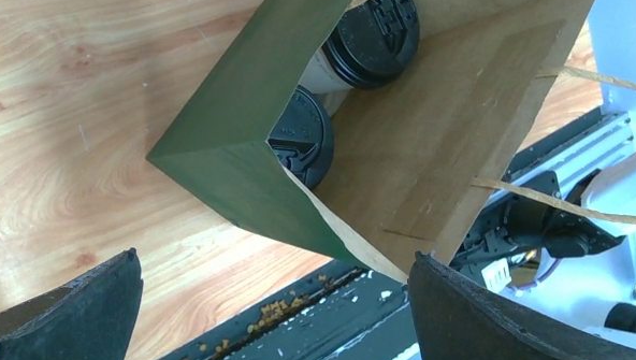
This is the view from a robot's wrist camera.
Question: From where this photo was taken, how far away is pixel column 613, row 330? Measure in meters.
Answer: Somewhere near 0.741 m.

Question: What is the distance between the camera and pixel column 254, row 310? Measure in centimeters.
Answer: Around 47.8 cm.

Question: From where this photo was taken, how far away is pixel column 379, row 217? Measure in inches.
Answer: It's 11.2 in away.

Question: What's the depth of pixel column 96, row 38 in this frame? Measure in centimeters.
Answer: Maybe 38.5 cm.

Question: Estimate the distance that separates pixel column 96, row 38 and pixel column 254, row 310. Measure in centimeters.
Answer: roughly 29.9 cm

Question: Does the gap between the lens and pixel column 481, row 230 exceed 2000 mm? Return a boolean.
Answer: false

